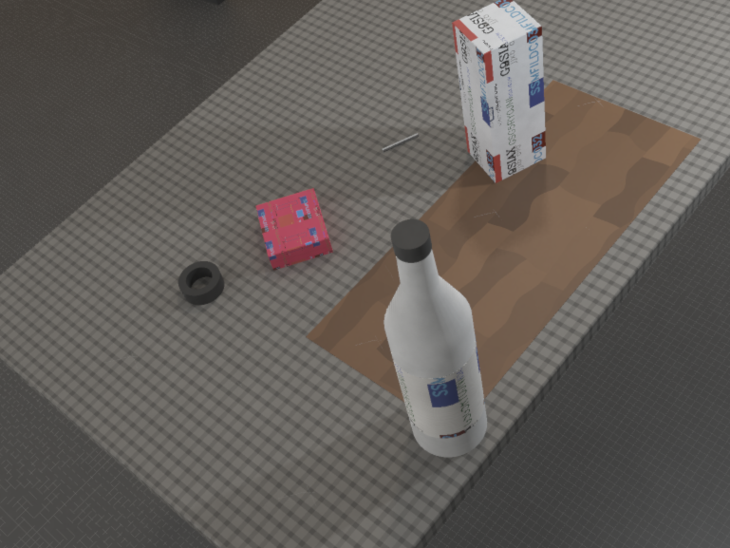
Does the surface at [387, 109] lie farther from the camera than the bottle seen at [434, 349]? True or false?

true

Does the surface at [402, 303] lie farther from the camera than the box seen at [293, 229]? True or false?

false

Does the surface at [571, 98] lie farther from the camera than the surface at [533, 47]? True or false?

true

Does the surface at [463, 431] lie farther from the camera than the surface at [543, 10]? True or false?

false

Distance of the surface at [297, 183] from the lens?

121.4 cm

